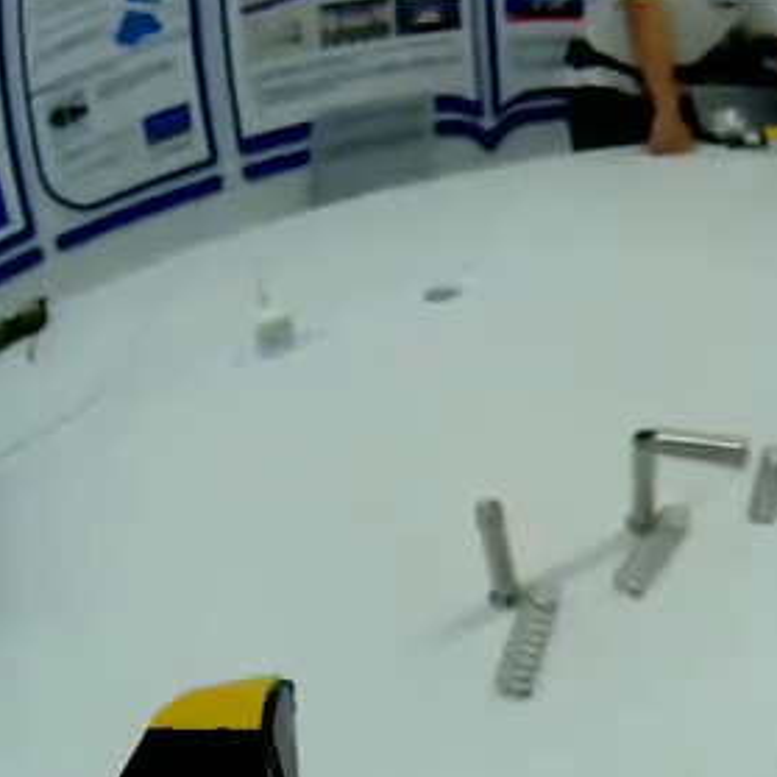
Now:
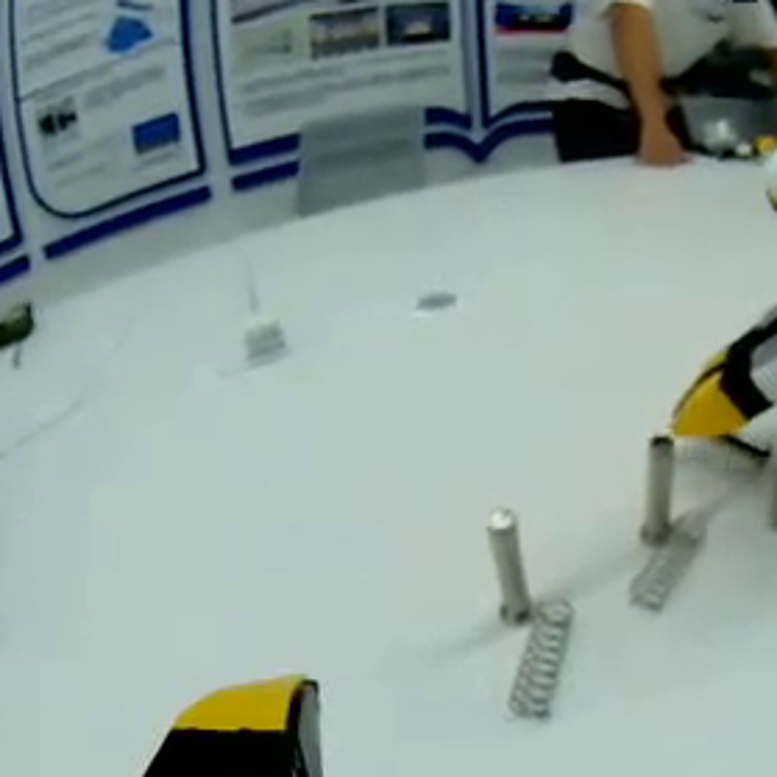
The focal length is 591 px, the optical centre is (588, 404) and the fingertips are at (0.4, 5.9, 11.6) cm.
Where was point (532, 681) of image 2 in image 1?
[519, 663]
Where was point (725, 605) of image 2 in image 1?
[708, 592]
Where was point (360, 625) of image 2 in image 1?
[357, 610]
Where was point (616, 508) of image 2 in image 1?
[604, 496]
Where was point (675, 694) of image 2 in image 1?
[654, 677]
